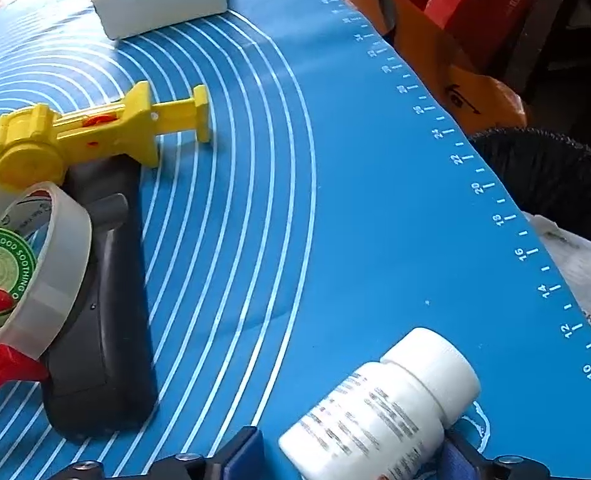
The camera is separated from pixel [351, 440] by 0.120 m.
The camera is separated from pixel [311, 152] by 0.227 m.
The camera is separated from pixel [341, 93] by 0.250 m.
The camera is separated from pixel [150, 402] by 0.164 m.
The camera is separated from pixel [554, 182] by 0.492 m.
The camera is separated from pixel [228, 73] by 0.270 m.
